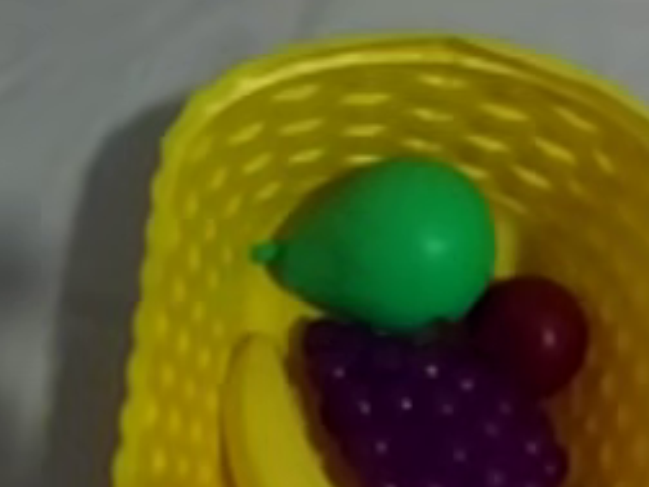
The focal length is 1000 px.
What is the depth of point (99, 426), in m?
0.42
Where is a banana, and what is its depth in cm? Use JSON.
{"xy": [279, 465], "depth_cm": 38.0}
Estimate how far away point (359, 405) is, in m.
0.37
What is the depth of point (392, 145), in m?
0.40
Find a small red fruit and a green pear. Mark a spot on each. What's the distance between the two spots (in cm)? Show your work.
Small red fruit: pixel (539, 331), depth ≈ 37.3 cm
Green pear: pixel (392, 240), depth ≈ 37.7 cm
Offset across the image ≈ 6.7 cm
Depth offset = 37.7 - 37.3 = 0.4 cm
Total distance = √(offset across the image² + depth offset²) = √(6.7² + 0.4²) = 6.7 cm
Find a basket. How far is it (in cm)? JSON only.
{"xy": [153, 323], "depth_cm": 32.5}
